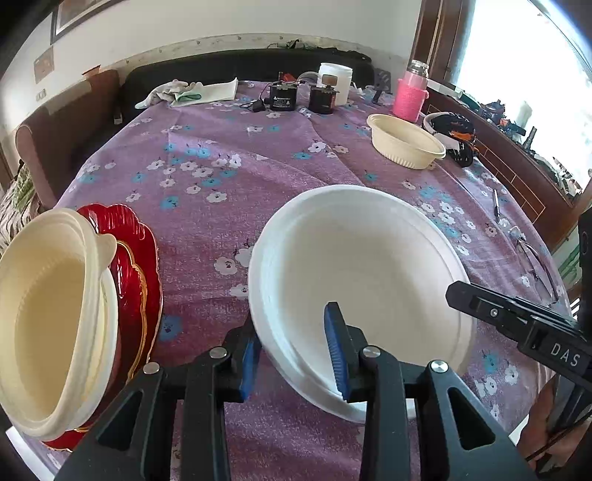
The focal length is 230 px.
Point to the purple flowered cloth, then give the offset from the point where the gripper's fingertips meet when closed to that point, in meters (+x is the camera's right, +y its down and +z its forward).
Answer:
(229, 155), offset (-0.085, -0.157, 0.142)

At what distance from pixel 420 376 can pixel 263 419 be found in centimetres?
9.6

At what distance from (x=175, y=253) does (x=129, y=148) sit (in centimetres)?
28.3

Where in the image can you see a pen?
[496, 204]

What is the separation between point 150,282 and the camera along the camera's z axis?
0.12 metres

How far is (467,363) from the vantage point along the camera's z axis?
0.10 m

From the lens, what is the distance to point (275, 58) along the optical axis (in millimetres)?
1100

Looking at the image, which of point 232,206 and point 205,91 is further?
point 205,91

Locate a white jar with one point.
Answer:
(343, 92)

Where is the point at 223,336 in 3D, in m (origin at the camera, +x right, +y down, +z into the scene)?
(-0.049, 0.059, 0.141)

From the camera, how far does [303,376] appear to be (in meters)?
0.08

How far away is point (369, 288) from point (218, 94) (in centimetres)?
62.0

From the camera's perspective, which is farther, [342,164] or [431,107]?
[431,107]

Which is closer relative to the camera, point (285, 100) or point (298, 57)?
point (285, 100)

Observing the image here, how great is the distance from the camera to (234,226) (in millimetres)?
208

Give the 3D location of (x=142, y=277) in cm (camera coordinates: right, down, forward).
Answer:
(-10.4, 1.9, 13.0)

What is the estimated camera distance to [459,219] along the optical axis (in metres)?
0.26

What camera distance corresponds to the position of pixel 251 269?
0.360 ft

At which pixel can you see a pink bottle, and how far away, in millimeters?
(409, 96), 450 millimeters

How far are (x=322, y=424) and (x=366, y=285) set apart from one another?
0.10 meters

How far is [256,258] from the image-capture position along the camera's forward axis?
0.11m

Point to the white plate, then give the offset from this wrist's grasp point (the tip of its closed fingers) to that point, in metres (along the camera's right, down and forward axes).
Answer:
(370, 259), offset (0.057, -0.027, 0.034)
